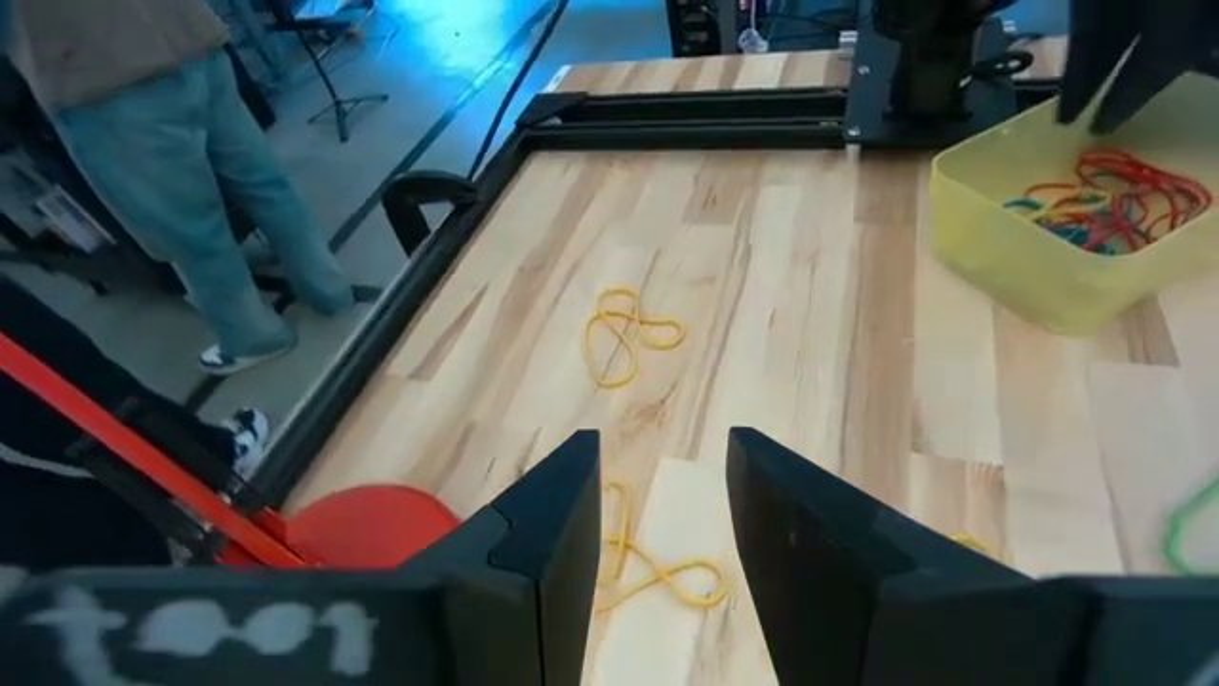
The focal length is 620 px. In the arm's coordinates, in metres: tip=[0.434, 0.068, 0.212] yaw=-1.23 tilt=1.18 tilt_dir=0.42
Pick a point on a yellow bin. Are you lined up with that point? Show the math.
Yellow bin: pixel (1069, 286)
Spot straight below the gripper: below the image
Gap right in the image ~ 0.211 m
Gap up in the image ~ 0.199 m
Image right, in the arm's axes = (cos(yaw), sin(yaw)) = (cos(-1.23), sin(-1.23)) = (0.334, -0.942)
Image up, in the arm's axes = (-sin(yaw), cos(yaw)) = (0.942, 0.334)
Move = gap right * image right + gap up * image up = 0.211 * (0.334, -0.942) + 0.199 * (0.942, 0.334) = (0.258, -0.132) m
Goal = tip + move = (0.434, 0.068) + (0.258, -0.132) = (0.692, -0.064) m
Length of the move = sqrt(0.258**2 + (-0.132)**2) = 0.290 m
Lined up (within 0.02 m)? 0.290 >= 0.02, so no
